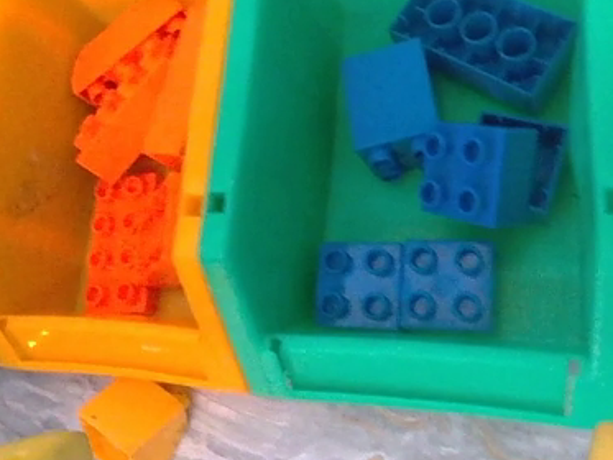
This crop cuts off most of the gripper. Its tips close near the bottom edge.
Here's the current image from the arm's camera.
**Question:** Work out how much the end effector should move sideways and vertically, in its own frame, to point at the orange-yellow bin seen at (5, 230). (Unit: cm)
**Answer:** left by 13.4cm, down by 4.5cm

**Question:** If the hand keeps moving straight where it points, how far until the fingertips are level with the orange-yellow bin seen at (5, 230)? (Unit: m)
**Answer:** ~0.164m

